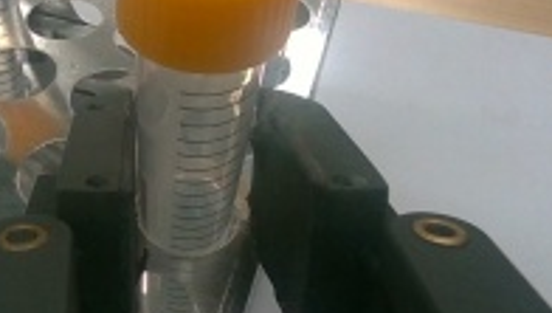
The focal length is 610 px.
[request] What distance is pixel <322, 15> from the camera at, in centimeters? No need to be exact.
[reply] 16 cm
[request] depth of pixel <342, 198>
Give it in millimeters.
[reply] 76 mm
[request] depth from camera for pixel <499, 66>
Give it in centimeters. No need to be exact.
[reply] 29 cm
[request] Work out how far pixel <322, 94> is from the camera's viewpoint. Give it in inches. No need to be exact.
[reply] 10 in
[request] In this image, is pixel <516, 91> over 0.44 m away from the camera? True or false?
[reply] False
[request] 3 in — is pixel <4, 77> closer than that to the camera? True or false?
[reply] False
